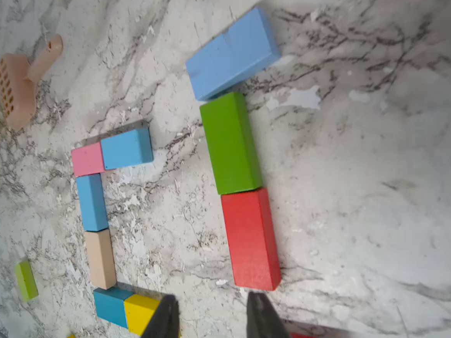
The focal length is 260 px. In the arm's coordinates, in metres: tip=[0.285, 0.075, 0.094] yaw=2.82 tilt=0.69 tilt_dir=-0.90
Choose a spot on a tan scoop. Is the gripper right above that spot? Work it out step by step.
Tan scoop: pixel (16, 85)
Going straight down, the gripper lands at: (288, 234)
Offset right in the image ≈ -0.368 m
Offset up in the image ≈ 0.117 m
Image right, in the arm's axes = (cos(yaw), sin(yaw)) = (cos(2.82), sin(2.82)) = (-0.949, 0.316)
Image up, in the arm's axes = (-sin(yaw), cos(yaw)) = (-0.316, -0.949)
Move = offset right · image right + offset up · image up = -0.368 · (-0.949, 0.316) + 0.117 · (-0.316, -0.949) = (0.312, -0.227) m
New position = tip + move = (0.285, 0.075) + (0.312, -0.227) = (0.597, -0.152) m
Distance to move = √(0.312² + (-0.227)²) = 0.386 m
Lined up (within 0.02 m)? 0.386 ≥ 0.02, so no
